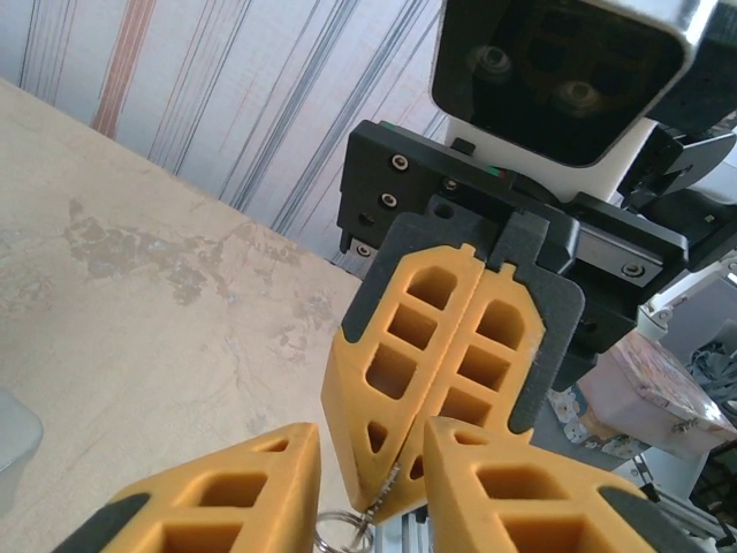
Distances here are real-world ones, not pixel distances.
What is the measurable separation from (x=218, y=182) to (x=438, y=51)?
2.188 feet

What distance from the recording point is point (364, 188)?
0.464ft

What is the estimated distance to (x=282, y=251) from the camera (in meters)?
0.64

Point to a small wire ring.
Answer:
(334, 532)

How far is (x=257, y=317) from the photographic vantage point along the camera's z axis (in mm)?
519

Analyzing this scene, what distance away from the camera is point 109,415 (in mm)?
348

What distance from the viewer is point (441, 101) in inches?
4.13

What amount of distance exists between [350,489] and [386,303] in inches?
1.71

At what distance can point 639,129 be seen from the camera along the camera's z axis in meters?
0.11

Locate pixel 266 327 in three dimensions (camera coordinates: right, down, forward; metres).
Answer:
(-0.111, 0.062, 0.514)

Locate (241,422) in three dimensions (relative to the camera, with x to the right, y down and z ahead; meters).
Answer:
(-0.112, 0.136, 0.409)

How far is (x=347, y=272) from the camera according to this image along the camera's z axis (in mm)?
703

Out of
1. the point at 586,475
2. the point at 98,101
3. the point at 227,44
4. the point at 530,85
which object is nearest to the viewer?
the point at 586,475

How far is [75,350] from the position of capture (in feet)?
1.21

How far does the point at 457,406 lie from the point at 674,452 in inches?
31.15

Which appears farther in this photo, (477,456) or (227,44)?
(227,44)

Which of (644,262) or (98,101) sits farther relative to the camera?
(98,101)

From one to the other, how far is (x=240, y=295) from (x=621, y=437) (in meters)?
0.61
